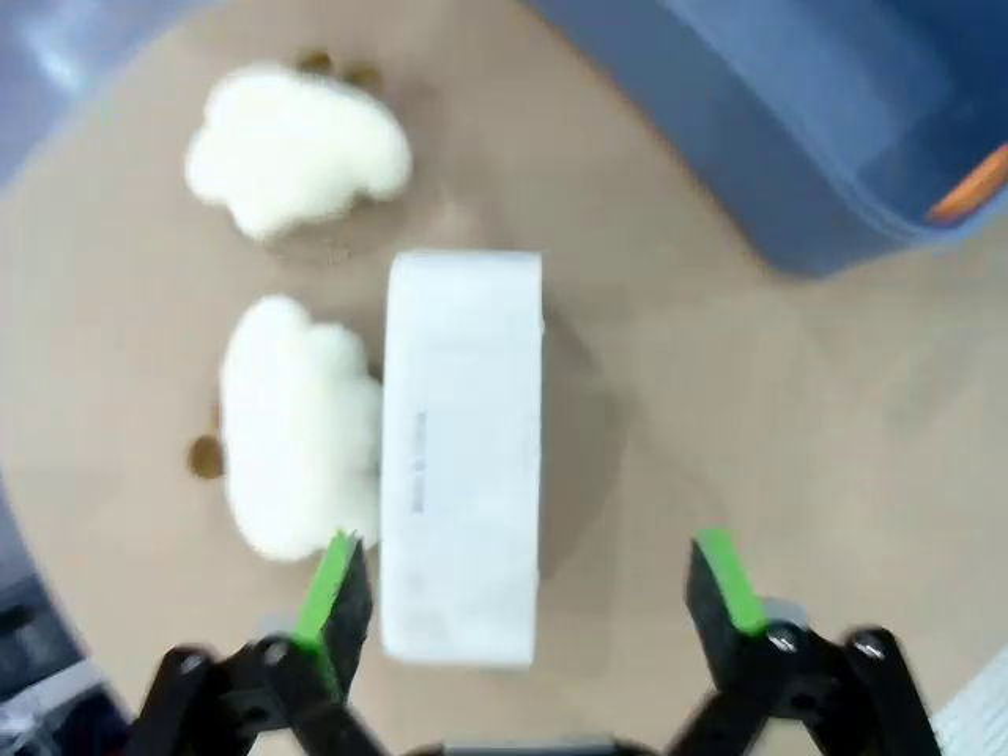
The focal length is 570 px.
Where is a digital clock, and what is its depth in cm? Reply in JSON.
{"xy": [463, 457], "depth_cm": 16.6}
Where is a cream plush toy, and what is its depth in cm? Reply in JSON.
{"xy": [298, 427], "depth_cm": 19.8}
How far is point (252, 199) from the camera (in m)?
0.221
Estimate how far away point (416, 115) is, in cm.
24.9
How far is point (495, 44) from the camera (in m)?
0.250
